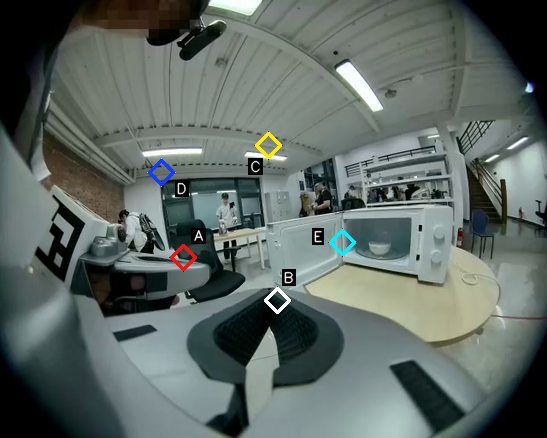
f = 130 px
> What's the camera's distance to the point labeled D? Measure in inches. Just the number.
124.0
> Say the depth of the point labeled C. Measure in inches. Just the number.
114.0
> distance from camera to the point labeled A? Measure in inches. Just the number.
49.6
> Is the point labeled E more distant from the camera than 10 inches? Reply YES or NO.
YES
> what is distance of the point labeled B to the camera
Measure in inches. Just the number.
3.6
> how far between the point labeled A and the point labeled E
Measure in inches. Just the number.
59.6
